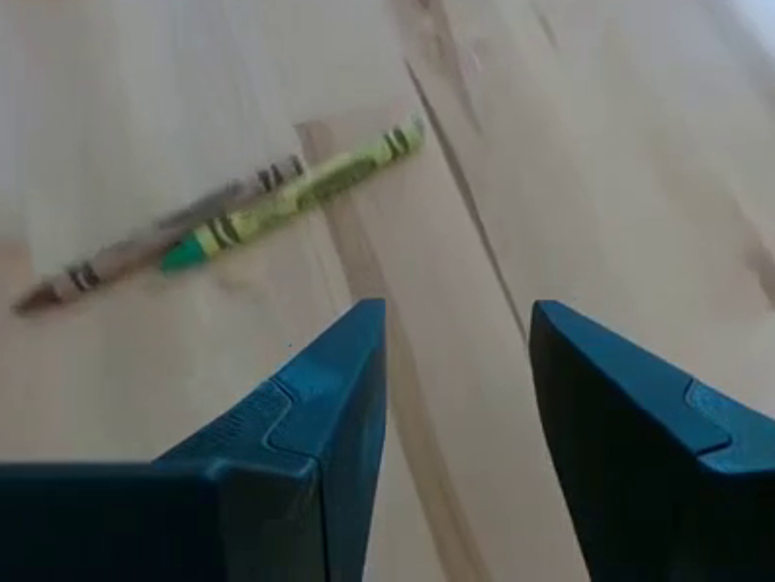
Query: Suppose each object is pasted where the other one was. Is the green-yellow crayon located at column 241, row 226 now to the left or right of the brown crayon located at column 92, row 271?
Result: left
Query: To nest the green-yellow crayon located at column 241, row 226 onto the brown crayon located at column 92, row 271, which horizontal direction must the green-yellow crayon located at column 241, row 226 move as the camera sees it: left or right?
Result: left
